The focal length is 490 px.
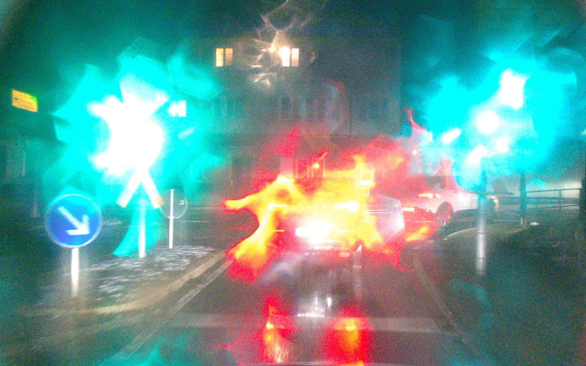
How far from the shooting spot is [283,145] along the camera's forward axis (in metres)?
30.6

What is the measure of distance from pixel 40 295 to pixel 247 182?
25.1m

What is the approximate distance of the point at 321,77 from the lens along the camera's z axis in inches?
1202

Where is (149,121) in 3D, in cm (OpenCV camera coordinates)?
(-935, -350, 3102)

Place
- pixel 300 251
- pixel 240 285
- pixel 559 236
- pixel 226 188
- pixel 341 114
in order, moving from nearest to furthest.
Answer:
1. pixel 240 285
2. pixel 300 251
3. pixel 559 236
4. pixel 226 188
5. pixel 341 114

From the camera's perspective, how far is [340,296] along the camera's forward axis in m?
6.62

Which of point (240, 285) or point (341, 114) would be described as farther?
point (341, 114)

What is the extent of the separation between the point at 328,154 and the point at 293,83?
15.4ft

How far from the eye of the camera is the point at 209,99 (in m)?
30.9

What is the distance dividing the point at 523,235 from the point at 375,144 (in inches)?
655

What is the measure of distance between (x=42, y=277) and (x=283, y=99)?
23994 mm

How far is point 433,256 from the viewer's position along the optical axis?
33.9 ft

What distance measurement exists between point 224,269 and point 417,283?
10.8 feet

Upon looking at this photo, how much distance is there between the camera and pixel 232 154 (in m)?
30.9

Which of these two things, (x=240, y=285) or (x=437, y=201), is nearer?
(x=240, y=285)

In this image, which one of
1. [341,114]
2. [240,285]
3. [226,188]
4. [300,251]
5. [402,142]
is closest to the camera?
[240,285]

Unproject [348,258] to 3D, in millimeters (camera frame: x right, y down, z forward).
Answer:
(866, 1277, 8383)

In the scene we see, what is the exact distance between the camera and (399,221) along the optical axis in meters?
16.3

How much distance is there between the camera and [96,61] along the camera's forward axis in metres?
18.1

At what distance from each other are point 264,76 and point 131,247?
1021 inches

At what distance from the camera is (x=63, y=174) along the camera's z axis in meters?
29.9

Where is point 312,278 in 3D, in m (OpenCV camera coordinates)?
(0.25, 1.55, 8.16)

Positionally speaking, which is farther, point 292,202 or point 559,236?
point 559,236
